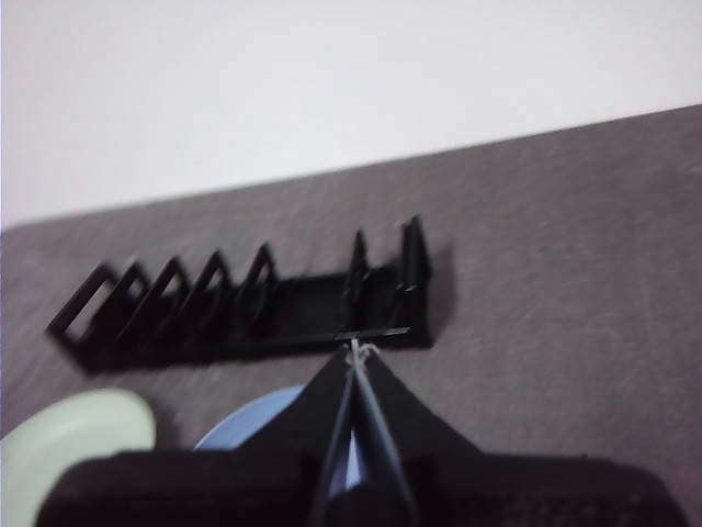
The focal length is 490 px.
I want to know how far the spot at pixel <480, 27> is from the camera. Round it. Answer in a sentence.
The distance between the lens and the spot at pixel <480, 27> is 68 centimeters.
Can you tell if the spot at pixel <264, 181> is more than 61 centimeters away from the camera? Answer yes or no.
yes
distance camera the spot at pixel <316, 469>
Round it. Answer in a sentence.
In camera coordinates, the spot at pixel <316, 469> has a depth of 7 centimeters.
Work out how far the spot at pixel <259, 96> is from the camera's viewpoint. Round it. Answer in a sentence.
The camera is separated from the spot at pixel <259, 96> by 79 centimeters.
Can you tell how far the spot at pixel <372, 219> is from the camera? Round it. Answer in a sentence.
From where the picture was taken, the spot at pixel <372, 219> is about 68 centimeters away.
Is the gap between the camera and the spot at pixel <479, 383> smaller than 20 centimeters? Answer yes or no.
no
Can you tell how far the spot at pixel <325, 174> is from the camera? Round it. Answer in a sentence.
The range from the camera to the spot at pixel <325, 174> is 84 centimeters.
